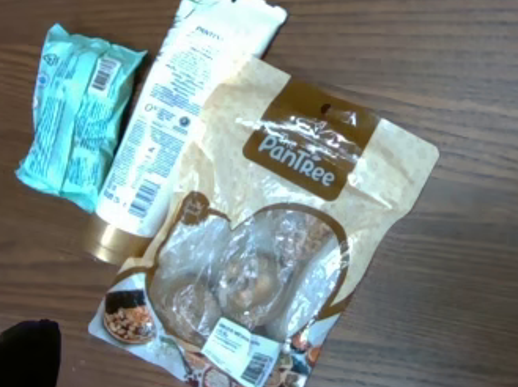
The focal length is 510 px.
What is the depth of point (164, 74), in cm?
35.7
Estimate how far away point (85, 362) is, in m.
0.407
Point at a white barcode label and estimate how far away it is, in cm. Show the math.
Pixel: (244, 353)
Edge pixels: (208, 338), (270, 369)
Size in pixels = sqrt((270 - 208)^2 + (369 - 338)^2) = 69 px
True size: about 4.6 cm
Distance from the camera = focal length * true size / size in pixels = 510 * 4.6 / 69 = 34.0 cm
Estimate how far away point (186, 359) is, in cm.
34.9
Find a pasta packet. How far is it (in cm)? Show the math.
Pixel: (303, 173)
Edge pixels: (180, 379), (339, 100)
Size in pixels = sqrt((339 - 180)^2 + (379 - 100)^2) = 321 px
True size: about 22.1 cm
Distance from the camera = focal length * true size / size in pixels = 510 * 22.1 / 321 = 35.1 cm
